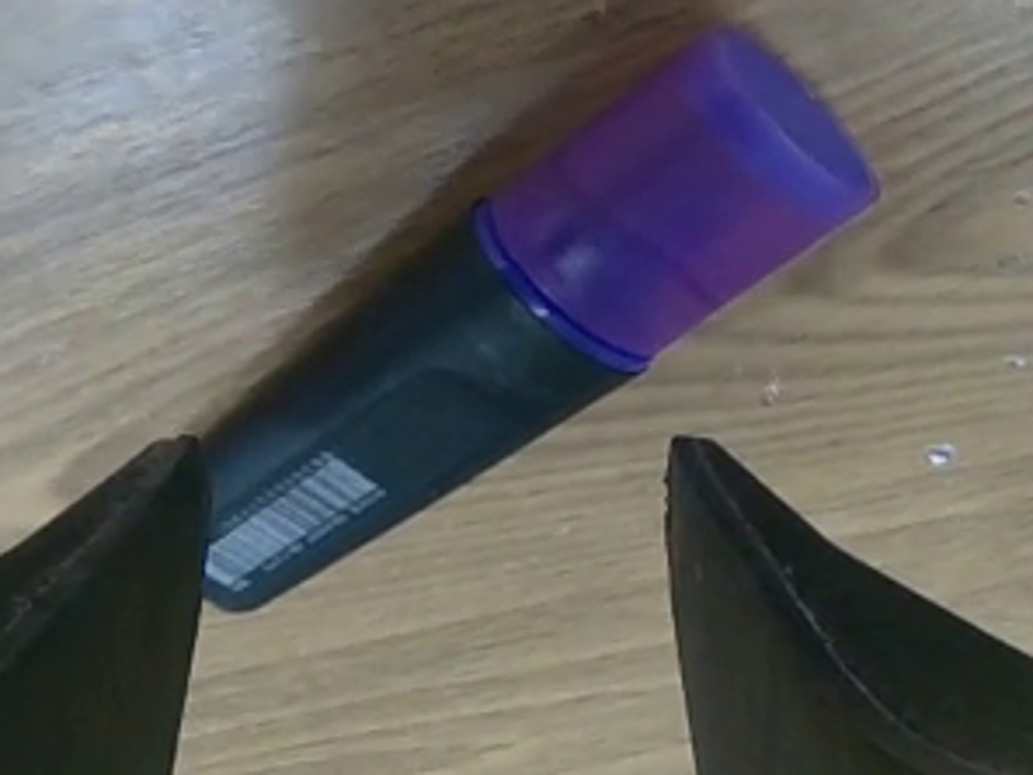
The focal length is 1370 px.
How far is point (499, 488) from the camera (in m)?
0.186
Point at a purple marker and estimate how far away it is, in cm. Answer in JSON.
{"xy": [714, 168], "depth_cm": 13.2}
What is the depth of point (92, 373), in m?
0.179
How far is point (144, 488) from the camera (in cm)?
13.0
